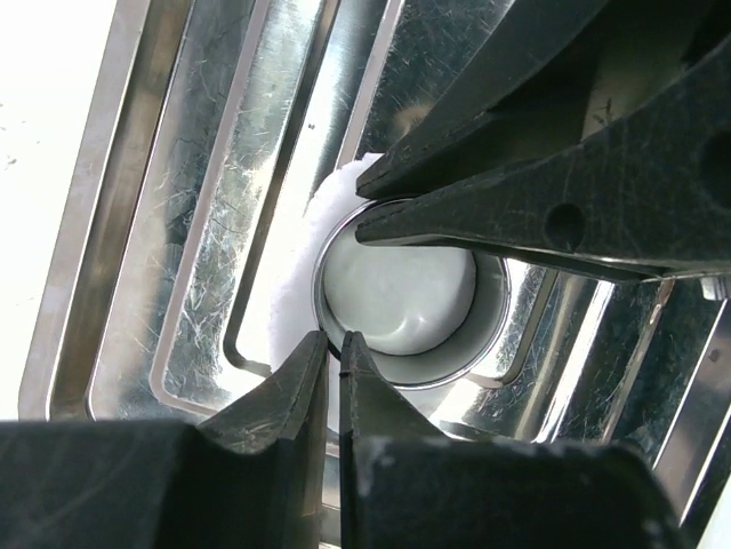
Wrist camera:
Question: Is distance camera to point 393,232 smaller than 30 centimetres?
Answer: yep

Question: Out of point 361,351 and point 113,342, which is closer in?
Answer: point 361,351

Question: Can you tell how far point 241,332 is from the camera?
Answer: 17.6 centimetres

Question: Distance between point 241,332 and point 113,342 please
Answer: 4.7 centimetres

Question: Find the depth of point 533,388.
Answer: 18.7 centimetres

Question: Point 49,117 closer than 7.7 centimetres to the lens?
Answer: nope

